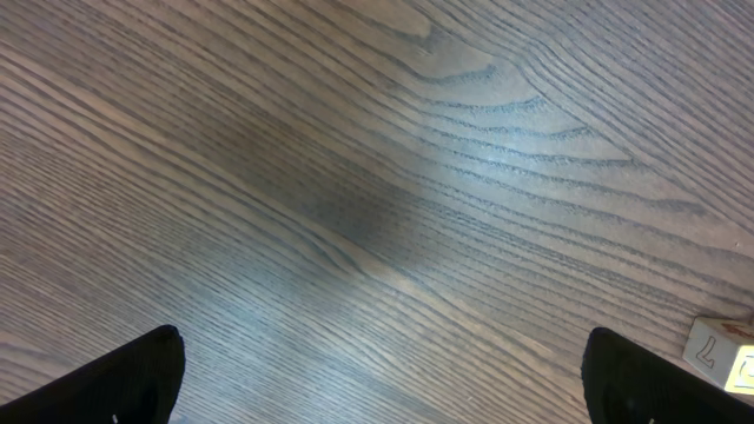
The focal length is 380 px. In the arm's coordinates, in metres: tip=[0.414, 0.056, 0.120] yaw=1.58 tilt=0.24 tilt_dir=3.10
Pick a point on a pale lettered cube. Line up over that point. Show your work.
Pale lettered cube: at (713, 348)
Going straight down, the gripper lands at: (374, 223)
Gap right in the image ≈ 0.194 m
Gap up in the image ≈ -0.067 m
Image right, in the arm's axes = (cos(yaw), sin(yaw)) = (cos(1.58), sin(1.58)) = (-0.009, 1.000)
Image up, in the arm's axes = (-sin(yaw), cos(yaw)) = (-1.000, -0.009)
Move = gap right * image right + gap up * image up = 0.194 * (-0.009, 1.000) + (-0.067) * (-1.000, -0.009) = (0.065, 0.195) m
Goal = tip + move = (0.414, 0.056) + (0.065, 0.195) = (0.479, 0.251) m
Length of the move = sqrt(0.065^2 + 0.195^2) = 0.206 m
Lined up before the move (within 0.02 m)? 0.206 >= 0.02, so no
